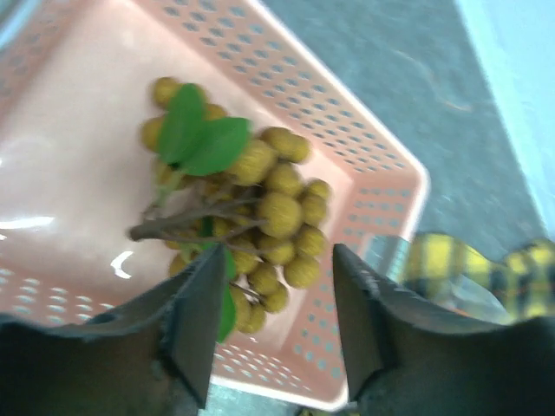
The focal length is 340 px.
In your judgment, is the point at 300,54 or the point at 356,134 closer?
the point at 300,54

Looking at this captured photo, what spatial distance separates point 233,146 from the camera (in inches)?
7.01

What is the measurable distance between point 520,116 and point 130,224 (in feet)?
1.93

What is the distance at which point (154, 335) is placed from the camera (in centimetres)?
6.9

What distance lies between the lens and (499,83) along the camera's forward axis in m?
0.51

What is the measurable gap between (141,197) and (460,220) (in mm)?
423

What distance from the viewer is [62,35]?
0.679ft

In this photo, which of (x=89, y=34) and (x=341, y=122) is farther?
(x=341, y=122)

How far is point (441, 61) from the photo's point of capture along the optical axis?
0.44m

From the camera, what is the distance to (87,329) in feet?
0.20

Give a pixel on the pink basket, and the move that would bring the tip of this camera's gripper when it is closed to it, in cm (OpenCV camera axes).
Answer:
(364, 148), offset (7.2, -6.9, 14.1)

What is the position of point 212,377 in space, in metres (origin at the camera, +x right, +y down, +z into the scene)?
(-0.040, 0.097, 0.192)

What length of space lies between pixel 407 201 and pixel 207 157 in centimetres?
18.8

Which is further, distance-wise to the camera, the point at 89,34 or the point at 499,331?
the point at 89,34

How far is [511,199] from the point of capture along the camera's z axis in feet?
1.83

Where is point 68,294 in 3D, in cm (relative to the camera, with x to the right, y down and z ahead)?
(-13.0, 5.3, 20.4)

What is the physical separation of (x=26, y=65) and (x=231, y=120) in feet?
0.40

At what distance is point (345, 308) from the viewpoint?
0.12 m
